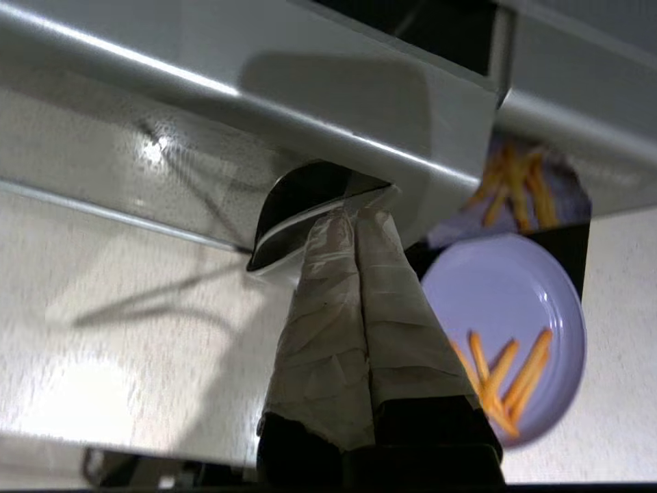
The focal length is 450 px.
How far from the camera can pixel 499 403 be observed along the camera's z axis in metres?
0.42

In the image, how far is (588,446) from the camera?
18.69 inches

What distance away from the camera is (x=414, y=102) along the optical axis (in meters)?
0.12

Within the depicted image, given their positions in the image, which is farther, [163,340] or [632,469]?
[632,469]

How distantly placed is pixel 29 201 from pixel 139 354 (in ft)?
0.48

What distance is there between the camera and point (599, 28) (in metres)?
0.14

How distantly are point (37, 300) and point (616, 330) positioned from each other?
1.896ft

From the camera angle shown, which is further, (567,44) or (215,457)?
(215,457)

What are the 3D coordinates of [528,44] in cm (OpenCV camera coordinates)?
(5.7, -5.8, 12.9)

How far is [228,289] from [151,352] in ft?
0.26

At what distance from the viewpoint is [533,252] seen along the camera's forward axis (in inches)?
17.34

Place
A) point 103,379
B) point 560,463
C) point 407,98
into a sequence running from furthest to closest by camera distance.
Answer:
point 560,463, point 103,379, point 407,98

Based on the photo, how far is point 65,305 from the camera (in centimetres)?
33.2

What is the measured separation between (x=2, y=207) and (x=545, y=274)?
48.6 centimetres

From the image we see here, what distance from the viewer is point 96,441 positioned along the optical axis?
32.8 cm

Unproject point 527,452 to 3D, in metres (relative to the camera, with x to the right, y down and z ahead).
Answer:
(0.199, 0.207, 0.447)

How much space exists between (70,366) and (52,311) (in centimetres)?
4.4

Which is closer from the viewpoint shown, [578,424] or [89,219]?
[89,219]

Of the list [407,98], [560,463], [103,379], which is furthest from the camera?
[560,463]

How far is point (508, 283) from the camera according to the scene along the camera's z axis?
1.473ft

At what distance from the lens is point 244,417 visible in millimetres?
364

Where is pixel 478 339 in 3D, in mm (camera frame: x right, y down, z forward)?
(142, 88, 426)

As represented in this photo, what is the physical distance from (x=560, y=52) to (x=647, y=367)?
1.719ft
